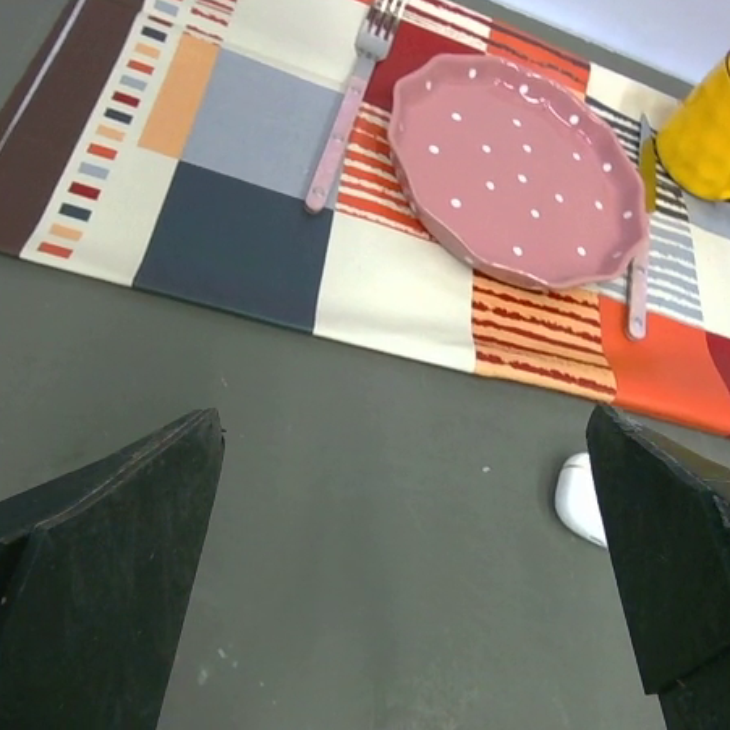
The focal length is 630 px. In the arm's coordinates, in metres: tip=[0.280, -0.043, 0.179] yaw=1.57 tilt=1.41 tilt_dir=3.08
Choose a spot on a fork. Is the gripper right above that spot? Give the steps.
Fork: at (377, 33)
Going straight down, the gripper lands at: (272, 559)
Gap right in the picture ≈ 0.032 m
Gap up in the picture ≈ 0.368 m
Picture right, in the arm's axes = (cos(yaw), sin(yaw)) = (cos(1.57), sin(1.57)) = (0.001, 1.000)
Picture up, in the arm's axes = (-sin(yaw), cos(yaw)) = (-1.000, 0.001)
Move = gap right × picture right + gap up × picture up = 0.032 × (0.001, 1.000) + 0.368 × (-1.000, 0.001) = (-0.368, 0.032) m
New position = tip + move = (0.280, -0.043) + (-0.368, 0.032) = (-0.088, -0.011) m
Length of the move = √((-0.368)² + 0.032²) = 0.369 m
Lined up (within 0.02 m)? 0.369 ≥ 0.02, so no
